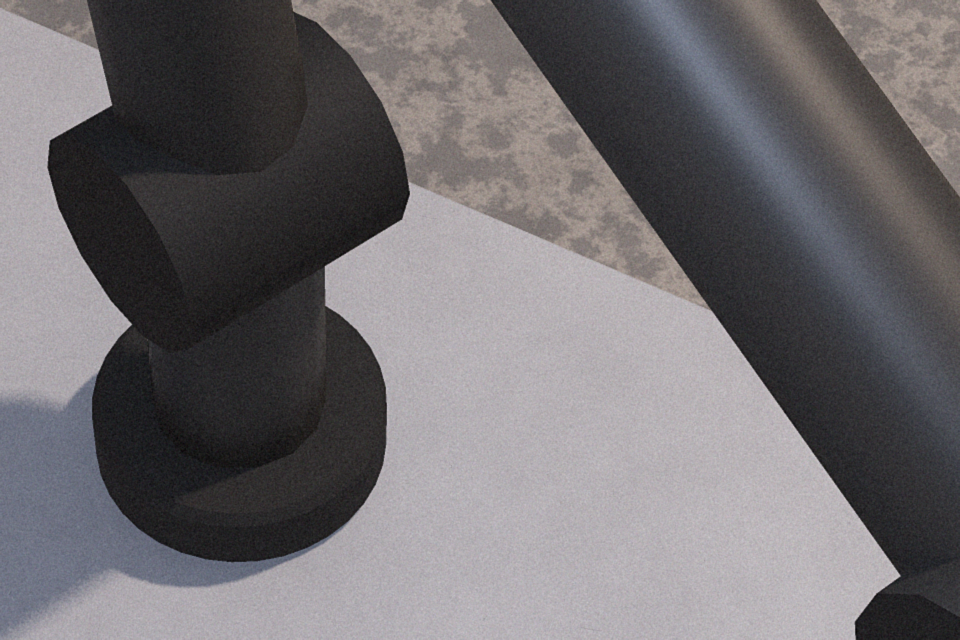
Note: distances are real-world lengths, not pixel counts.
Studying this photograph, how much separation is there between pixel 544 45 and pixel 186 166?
0.316 metres

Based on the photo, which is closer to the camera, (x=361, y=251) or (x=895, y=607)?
(x=895, y=607)

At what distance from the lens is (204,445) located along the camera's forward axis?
1.267 meters

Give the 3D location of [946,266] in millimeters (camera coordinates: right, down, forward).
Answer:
(121, -14, 811)

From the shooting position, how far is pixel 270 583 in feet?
4.219

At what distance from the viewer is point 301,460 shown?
4.199 ft

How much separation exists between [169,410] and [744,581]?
9.71 inches

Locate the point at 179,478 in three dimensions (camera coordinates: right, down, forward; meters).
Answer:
(-0.122, 0.064, 1.273)

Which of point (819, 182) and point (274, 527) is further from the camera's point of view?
point (274, 527)

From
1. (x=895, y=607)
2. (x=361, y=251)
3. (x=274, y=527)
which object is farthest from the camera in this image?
(x=361, y=251)

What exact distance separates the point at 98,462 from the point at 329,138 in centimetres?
22.8

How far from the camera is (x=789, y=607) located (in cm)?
128.7

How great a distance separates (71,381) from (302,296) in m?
0.176

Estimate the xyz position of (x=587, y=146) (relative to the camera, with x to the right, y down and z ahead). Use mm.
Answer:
(83, -134, 2417)

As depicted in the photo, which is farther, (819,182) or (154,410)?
(154,410)

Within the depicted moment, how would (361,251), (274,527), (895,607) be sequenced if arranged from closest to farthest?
1. (895,607)
2. (274,527)
3. (361,251)

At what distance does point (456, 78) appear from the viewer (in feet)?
8.047

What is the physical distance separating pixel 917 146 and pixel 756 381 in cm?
52.5

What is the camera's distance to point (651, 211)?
840 millimetres

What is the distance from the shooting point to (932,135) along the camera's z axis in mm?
2435

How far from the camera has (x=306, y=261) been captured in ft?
3.824

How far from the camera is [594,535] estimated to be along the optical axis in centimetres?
130.5

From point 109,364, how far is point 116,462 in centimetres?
4.8
